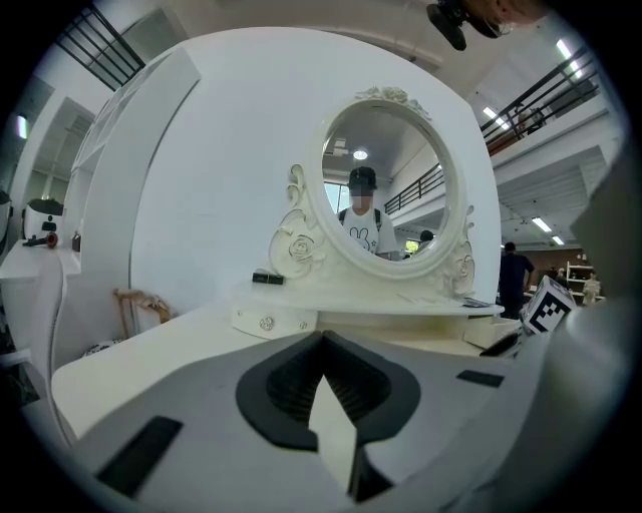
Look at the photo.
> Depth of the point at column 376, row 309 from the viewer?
About 10.6 inches.
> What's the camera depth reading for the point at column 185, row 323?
About 9.3 inches.
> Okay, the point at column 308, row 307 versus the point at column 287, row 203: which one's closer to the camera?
The point at column 308, row 307.
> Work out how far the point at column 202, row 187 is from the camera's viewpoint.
About 15.9 inches.
